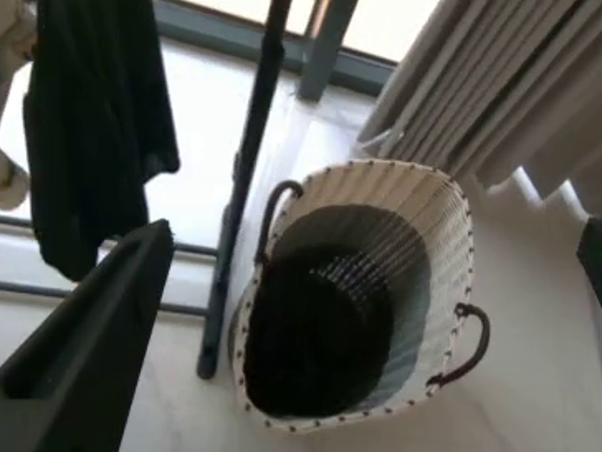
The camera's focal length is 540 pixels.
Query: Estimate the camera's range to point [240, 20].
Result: Roughly 1.54 m.
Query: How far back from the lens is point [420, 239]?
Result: Roughly 1.18 m.
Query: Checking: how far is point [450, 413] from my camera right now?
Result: Roughly 1.39 m.
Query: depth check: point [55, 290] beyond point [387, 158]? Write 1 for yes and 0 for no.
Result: 0
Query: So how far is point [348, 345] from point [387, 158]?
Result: Roughly 0.55 m.
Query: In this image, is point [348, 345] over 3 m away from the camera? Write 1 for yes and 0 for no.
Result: 0
